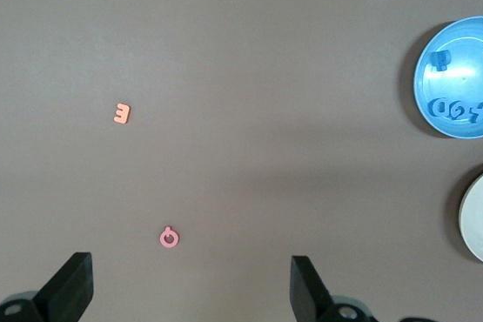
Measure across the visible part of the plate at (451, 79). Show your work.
Physical size ≈ 18.4 cm
Opposite edges: (451, 24), (451, 136)
Apparent size = 136 − 24 = 112 px
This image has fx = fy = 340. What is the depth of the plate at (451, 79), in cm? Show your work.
Depth = focal length × physical size / apparent size = 340 × 18.4 / 112 = 55.9 cm
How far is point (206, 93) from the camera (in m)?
0.578
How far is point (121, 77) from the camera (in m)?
0.574
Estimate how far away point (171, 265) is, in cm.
62.3
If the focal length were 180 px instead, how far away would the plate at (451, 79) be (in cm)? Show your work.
Depth = focal length × physical size / apparent size = 180 × 18.4 / 112 = 29.6 cm
